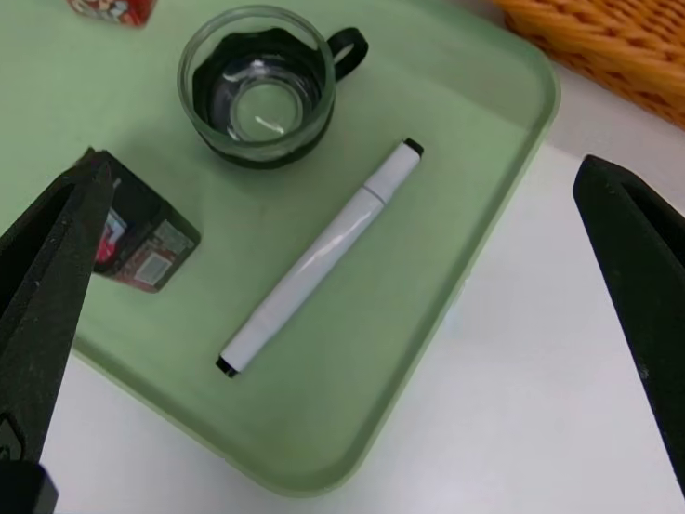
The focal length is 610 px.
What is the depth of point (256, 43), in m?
0.319
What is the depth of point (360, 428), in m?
0.297
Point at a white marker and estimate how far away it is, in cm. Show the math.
Position in the image: (310, 269)
Opposite edges: (223, 371), (417, 144)
Span in the image = sqrt((417 - 223)^2 + (371 - 144)^2) = 299 px
True span: about 15.3 cm
Depth = focal length * true span / span in the image = 610 * 15.3 / 299 = 31.2 cm
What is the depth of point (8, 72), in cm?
35.8
